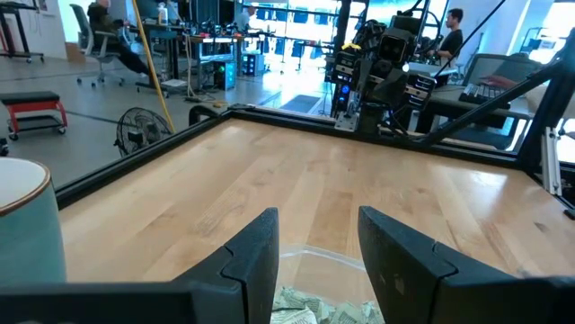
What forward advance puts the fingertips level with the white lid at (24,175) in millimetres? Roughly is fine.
95
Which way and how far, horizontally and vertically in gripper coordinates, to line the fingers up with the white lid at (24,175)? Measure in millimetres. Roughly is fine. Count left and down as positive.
202, 23
